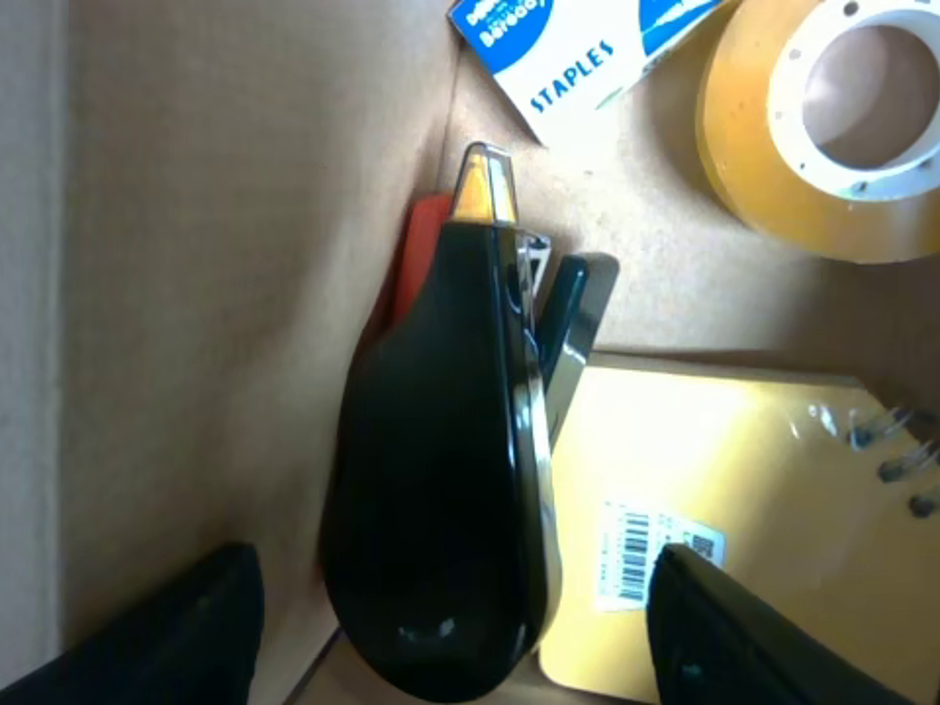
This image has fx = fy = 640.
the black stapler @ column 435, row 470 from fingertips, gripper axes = Left 2 millimeters, then up 6 millimeters, then forward 18 millimeters.
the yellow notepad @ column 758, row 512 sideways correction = Right 63 millimeters.
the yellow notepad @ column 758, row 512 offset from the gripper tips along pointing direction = 29 millimeters.
